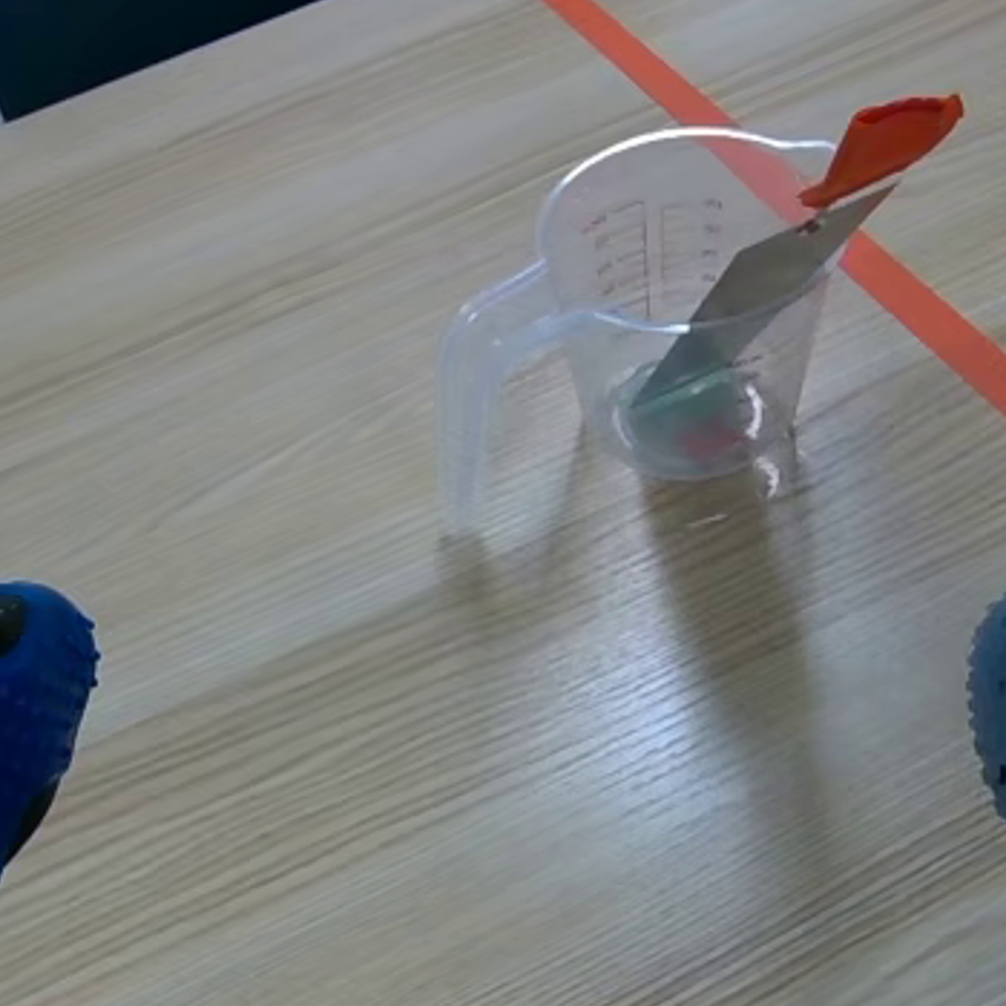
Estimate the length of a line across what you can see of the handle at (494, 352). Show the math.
Physical size ≈ 7.7 cm
Edges: (440, 472), (536, 263)
Apparent size = √((536 - 440)² + (472 - 263)²) = 230 px
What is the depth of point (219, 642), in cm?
38.7
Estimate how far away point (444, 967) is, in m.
0.312
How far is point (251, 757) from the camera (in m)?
0.359
